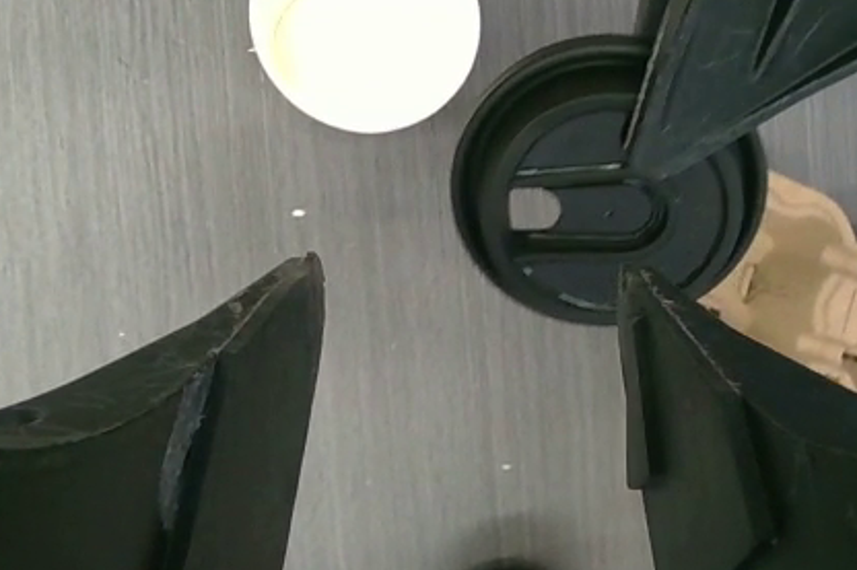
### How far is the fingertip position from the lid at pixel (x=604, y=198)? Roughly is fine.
Approximately 8 centimeters.

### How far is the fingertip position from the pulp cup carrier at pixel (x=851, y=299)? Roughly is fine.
Approximately 33 centimeters.

